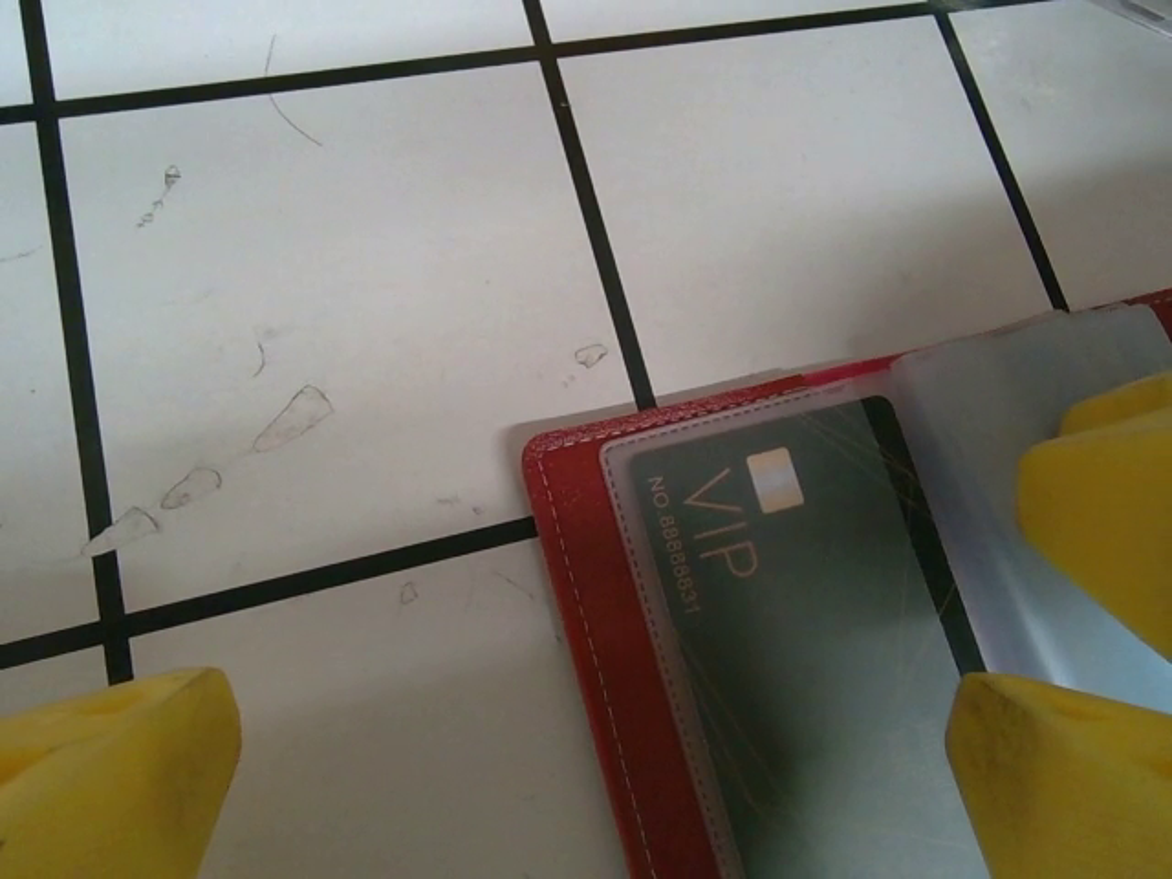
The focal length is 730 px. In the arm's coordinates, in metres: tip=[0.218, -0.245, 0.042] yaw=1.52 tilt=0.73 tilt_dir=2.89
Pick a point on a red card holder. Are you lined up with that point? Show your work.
Red card holder: pixel (656, 804)
Where the gripper would land if lowered straight down: (555, 686)
Error right in the picture ≈ 0.016 m
Error up in the picture ≈ -0.019 m
Picture right, in the arm's axes = (cos(yaw), sin(yaw)) = (cos(1.52), sin(1.52)) = (0.051, 0.999)
Picture up, in the arm's axes = (-sin(yaw), cos(yaw)) = (-0.999, 0.051)
Move = error right × picture right + error up × picture up = 0.016 × (0.051, 0.999) + (-0.019) × (-0.999, 0.051) = (0.020, 0.015) m
Target = tip + move = (0.218, -0.245) + (0.020, 0.015) = (0.238, -0.230) m
Length of the move = √(0.020² + 0.015²) = 0.025 m
Lined up (within 0.02 m)? 0.025 ≥ 0.02, so no
